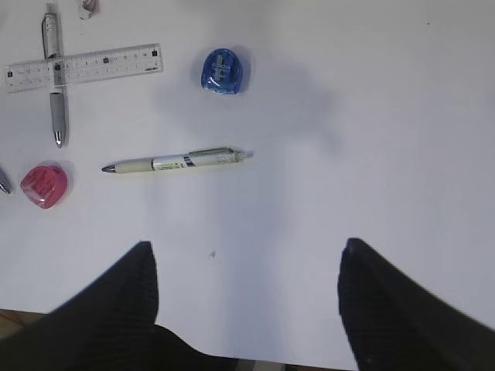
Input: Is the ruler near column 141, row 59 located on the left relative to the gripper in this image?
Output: yes
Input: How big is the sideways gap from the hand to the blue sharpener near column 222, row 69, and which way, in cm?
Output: Roughly 1.6 centimetres to the left.
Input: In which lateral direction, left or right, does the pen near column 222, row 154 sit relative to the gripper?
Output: Hmm, left.
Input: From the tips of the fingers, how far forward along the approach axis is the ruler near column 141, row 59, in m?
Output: About 0.300 metres.
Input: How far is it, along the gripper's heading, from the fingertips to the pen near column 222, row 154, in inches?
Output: 9.3 inches in the pointing direction.
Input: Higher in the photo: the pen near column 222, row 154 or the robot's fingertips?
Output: The pen near column 222, row 154 is higher in the photo.
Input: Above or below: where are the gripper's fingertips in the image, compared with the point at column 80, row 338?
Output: In the image, the gripper's fingertips are above the point at column 80, row 338.
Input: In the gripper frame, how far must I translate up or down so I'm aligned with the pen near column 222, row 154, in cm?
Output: It's 6.3 centimetres down in the gripper's frame.
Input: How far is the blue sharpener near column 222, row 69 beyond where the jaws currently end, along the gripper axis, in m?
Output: Looks like 0.263 metres.
